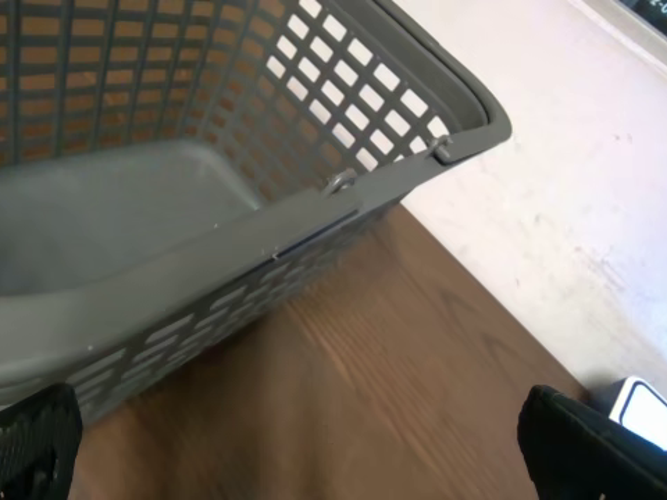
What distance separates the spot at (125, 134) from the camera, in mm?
447 millimetres

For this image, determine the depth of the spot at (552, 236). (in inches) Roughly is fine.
26 inches

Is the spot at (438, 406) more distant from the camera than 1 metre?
no

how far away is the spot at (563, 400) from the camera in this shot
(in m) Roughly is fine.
0.09 metres

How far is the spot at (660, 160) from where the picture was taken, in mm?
570 millimetres

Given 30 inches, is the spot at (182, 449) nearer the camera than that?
yes

